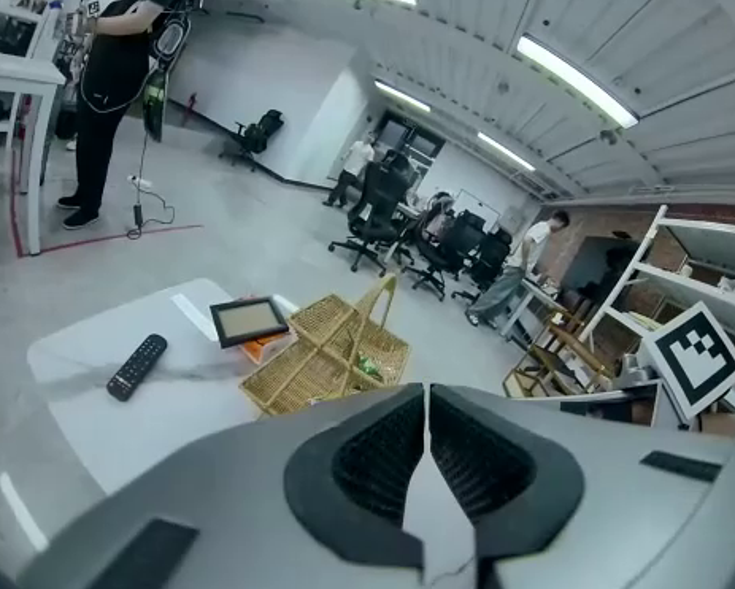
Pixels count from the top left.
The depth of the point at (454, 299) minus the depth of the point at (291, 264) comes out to 1.1m.
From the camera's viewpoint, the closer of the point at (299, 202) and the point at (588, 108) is the point at (588, 108).
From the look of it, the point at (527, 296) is 2.5m from the camera.
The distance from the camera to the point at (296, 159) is 3.9m.
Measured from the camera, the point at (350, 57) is 3.0m away.
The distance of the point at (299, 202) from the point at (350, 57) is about 2.7m.
